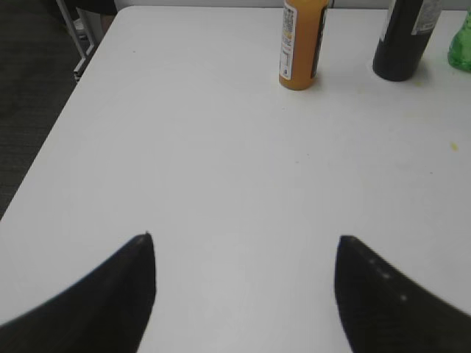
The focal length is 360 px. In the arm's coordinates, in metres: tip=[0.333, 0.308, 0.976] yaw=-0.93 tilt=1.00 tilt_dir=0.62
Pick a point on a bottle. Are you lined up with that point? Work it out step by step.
Bottle: at (303, 15)
Going straight down, the gripper lands: below the image
Gap right in the image ≈ 0.073 m
Gap up in the image ≈ 0.339 m
Image right, in the arm's axes = (cos(yaw), sin(yaw)) = (cos(-0.93), sin(-0.93)) = (0.598, -0.802)
Image up, in the arm's axes = (-sin(yaw), cos(yaw)) = (0.802, 0.598)
Move = gap right · image right + gap up · image up = 0.073 · (0.598, -0.802) + 0.339 · (0.802, 0.598) = (0.316, 0.144) m
New position = tip + move = (0.333, 0.308) + (0.316, 0.144) = (0.649, 0.452) m
Distance to move = √(0.316² + 0.144²) = 0.347 m
Lined up (within 0.02 m)? 0.347 ≥ 0.02, so no
